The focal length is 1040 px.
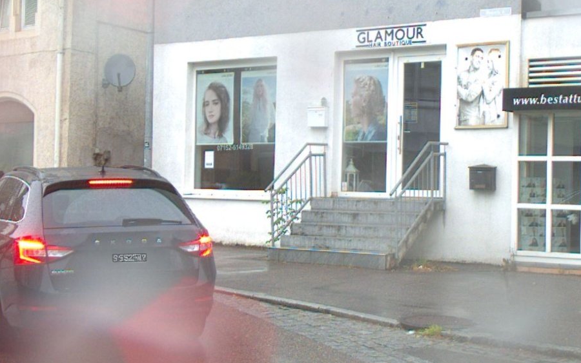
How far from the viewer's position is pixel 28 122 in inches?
915

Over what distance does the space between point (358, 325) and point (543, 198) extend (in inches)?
242

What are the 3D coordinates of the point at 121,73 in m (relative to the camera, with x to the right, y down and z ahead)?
(-3.51, -2.14, 21.72)

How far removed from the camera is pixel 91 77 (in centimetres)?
2233

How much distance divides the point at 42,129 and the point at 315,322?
44.3 ft

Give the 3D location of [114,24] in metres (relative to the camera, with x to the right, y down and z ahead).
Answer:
(-3.85, -3.27, 22.90)

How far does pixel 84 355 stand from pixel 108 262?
31.1 inches

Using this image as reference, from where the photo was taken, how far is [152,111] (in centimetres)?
1980

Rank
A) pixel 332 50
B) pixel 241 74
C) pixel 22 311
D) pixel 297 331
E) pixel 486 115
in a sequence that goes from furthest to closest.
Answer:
1. pixel 241 74
2. pixel 332 50
3. pixel 486 115
4. pixel 297 331
5. pixel 22 311

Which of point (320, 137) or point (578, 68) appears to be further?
point (320, 137)

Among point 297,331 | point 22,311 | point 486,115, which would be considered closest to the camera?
point 22,311

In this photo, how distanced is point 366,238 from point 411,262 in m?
1.00

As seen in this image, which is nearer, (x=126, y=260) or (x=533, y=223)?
(x=126, y=260)

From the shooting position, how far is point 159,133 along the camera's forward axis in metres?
20.1

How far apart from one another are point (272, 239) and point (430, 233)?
3.15 meters

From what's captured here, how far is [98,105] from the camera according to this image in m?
22.5

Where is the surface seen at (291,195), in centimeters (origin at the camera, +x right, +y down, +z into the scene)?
(2, 23, 1816)

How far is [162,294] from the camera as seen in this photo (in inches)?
323

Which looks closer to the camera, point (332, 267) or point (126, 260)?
point (126, 260)

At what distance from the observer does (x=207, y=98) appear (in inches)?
769

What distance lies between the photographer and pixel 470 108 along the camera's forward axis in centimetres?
1614

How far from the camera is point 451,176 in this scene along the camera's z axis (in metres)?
16.3

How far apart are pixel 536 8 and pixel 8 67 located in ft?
40.6
